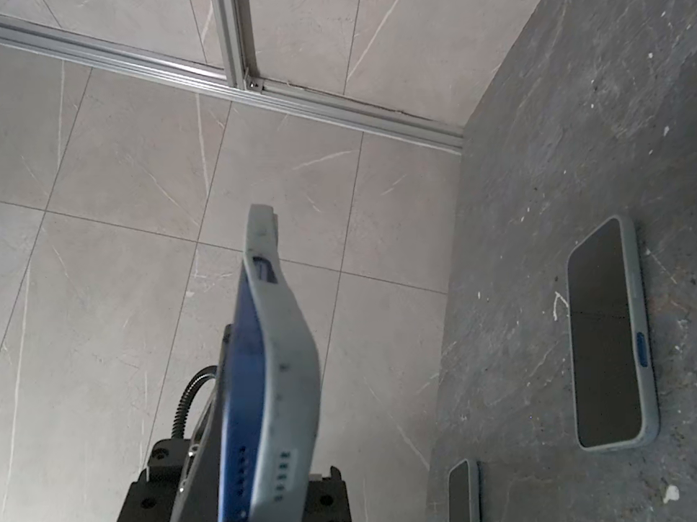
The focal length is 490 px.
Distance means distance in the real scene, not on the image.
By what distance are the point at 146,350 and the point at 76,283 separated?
155 millimetres

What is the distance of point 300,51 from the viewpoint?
82.5cm

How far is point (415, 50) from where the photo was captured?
2.513 ft

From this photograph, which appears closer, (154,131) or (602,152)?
(602,152)

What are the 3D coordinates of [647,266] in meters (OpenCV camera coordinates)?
(0.200, 0.004, 0.316)

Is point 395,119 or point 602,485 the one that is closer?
point 602,485

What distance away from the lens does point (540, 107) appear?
541 millimetres

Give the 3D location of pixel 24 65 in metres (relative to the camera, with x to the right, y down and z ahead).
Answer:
(-0.573, -0.324, 0.896)

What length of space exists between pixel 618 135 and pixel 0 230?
89.6 centimetres

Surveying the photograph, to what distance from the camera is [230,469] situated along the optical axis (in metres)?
0.090

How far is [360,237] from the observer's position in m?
0.878

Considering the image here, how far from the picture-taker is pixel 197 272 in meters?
0.831

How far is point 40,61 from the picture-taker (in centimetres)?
90.2

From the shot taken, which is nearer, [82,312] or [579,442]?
[579,442]

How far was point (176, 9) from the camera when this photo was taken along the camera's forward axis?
2.565 ft

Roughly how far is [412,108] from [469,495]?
0.638m

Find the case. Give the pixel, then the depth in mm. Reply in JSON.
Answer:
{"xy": [295, 373], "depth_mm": 89}

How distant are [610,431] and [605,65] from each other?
0.290 m
